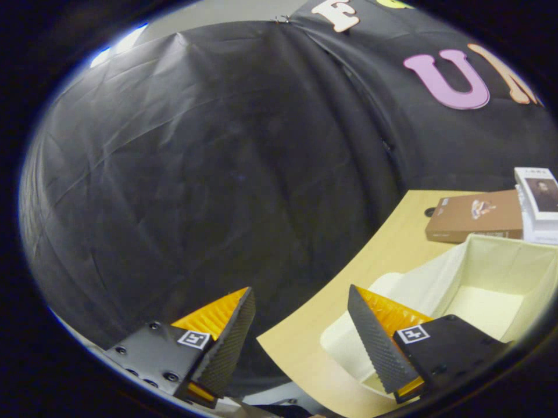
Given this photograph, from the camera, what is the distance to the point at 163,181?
0.405 metres

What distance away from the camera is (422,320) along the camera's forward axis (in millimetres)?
63

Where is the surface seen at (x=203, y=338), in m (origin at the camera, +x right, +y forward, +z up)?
(-0.037, 0.061, -0.064)

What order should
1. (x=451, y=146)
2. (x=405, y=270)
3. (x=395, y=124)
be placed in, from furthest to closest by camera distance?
(x=395, y=124) > (x=451, y=146) > (x=405, y=270)

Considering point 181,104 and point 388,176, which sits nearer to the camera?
point 181,104

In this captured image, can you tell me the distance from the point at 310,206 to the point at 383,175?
392mm

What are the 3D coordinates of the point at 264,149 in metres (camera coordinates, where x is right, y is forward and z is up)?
(-0.045, 0.514, 0.192)

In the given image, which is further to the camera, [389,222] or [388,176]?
[388,176]

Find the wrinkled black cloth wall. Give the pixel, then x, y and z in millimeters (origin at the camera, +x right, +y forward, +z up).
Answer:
[205, 174], at (-187, 450, 100)

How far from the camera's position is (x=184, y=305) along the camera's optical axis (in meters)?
0.424

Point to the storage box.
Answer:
(501,273)

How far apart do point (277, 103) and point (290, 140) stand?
151 millimetres

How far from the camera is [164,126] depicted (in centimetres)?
39.1

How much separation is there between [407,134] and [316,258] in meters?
0.723

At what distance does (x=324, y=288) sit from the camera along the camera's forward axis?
504 millimetres

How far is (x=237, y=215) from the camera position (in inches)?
19.35

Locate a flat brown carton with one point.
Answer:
(475, 216)

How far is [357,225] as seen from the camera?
678mm

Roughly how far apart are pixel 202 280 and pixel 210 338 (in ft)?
1.482

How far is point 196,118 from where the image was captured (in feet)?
1.389
